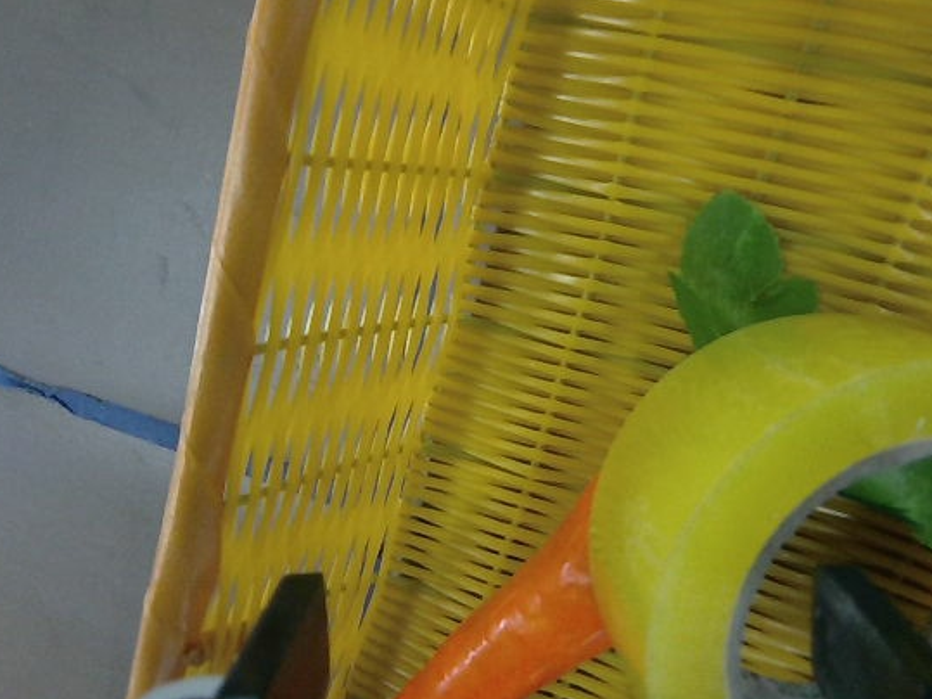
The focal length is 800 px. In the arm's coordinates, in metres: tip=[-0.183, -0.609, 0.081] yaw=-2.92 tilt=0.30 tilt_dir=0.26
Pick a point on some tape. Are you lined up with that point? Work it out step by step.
Tape: at (796, 407)
Where the gripper would land: (583, 559)
Gap right in the picture ≈ 0.042 m
Gap up in the picture ≈ 0.043 m
Picture right, in the arm's axes = (cos(yaw), sin(yaw)) = (cos(-2.92), sin(-2.92)) = (-0.976, -0.220)
Picture up, in the arm's axes = (-sin(yaw), cos(yaw)) = (0.220, -0.976)
Move = gap right · picture right + gap up · picture up = 0.042 · (-0.976, -0.220) + 0.043 · (0.220, -0.976) = (-0.032, -0.051) m
Goal = tip + move = (-0.183, -0.609) + (-0.032, -0.051) = (-0.215, -0.660) m
Length of the move = √((-0.032)² + (-0.051)²) = 0.060 m
Lined up (within 0.02 m)? 0.060 ≥ 0.02, so no
